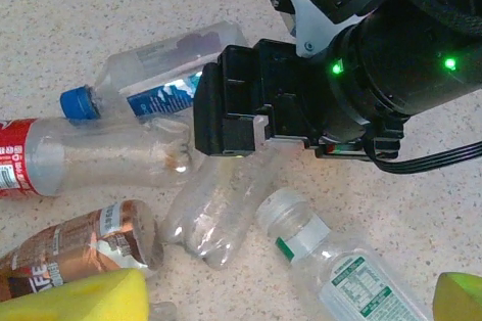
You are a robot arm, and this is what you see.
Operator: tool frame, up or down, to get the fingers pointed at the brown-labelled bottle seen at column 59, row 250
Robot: down
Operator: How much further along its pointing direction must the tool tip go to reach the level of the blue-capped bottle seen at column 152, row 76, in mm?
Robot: roughly 245 mm
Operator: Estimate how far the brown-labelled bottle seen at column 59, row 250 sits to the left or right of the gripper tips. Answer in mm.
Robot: left by 152 mm
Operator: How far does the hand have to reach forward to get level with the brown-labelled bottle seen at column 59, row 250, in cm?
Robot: roughly 13 cm
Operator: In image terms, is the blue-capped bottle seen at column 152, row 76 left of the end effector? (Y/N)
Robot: Y
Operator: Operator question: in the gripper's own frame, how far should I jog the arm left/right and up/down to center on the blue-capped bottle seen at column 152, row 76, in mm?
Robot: left by 113 mm, then down by 23 mm
